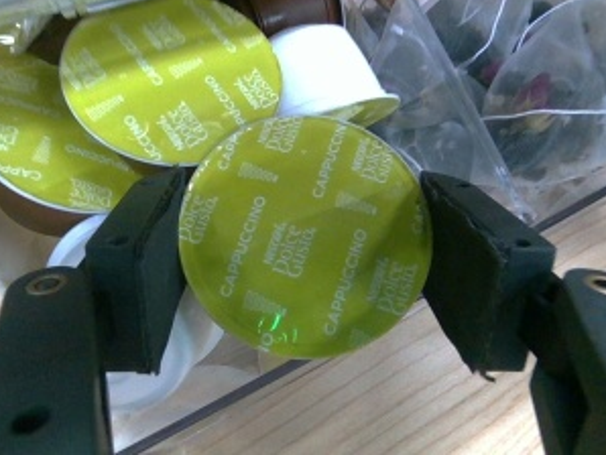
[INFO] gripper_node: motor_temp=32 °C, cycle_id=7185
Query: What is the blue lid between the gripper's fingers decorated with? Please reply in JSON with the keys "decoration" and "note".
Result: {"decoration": "repeated white lettering", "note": "the lid is green, not blue"}
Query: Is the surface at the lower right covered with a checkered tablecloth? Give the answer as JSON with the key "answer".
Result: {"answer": "no"}
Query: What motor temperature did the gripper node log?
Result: 32 °C
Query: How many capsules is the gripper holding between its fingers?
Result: Just one
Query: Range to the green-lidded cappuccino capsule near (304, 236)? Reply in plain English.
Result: From the lens, the green-lidded cappuccino capsule near (304, 236) is about 3.3 in away.
